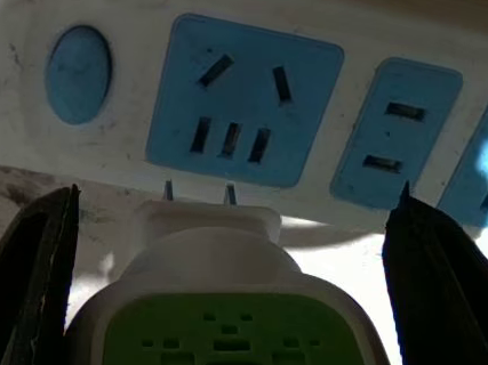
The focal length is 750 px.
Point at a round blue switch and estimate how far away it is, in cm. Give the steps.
Position in the image: (76, 78)
Opposite edges: (68, 122), (87, 26)
Span in the image = √((87 - 68)² + (122 - 26)²) = 98 px
Actual span ≈ 2.1 cm
Distance = focal length × actual span / span in the image = 750 × 2.1 / 98 = 16.1 cm
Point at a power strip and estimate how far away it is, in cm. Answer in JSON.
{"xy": [137, 51], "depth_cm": 14.9}
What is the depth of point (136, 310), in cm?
9.6
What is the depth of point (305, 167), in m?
0.16
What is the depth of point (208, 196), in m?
0.17
